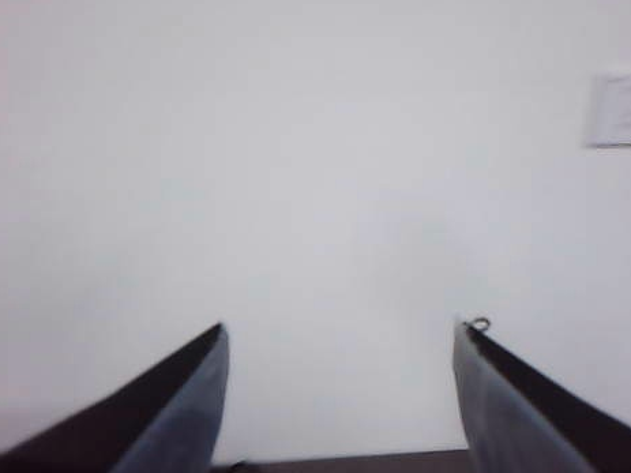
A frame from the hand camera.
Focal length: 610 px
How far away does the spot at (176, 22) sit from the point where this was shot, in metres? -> 0.676 m
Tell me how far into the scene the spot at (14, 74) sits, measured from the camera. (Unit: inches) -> 27.1 in
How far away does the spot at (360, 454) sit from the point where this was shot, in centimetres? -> 91.7 cm
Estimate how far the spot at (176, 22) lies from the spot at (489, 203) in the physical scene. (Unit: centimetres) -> 43.0 cm
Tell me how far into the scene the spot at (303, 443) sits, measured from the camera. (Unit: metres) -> 0.906 m
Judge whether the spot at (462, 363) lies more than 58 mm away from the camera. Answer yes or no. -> yes
